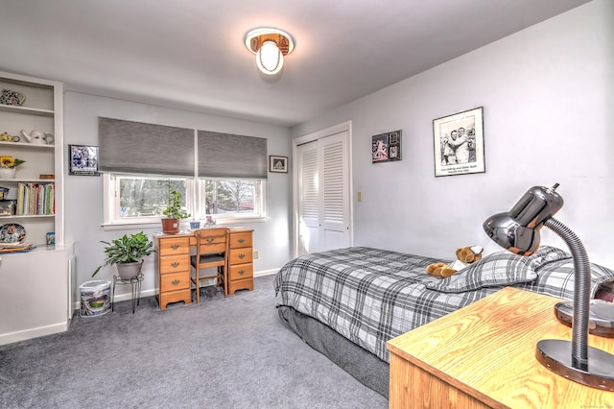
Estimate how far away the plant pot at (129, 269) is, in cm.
307.0
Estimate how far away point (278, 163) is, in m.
4.58
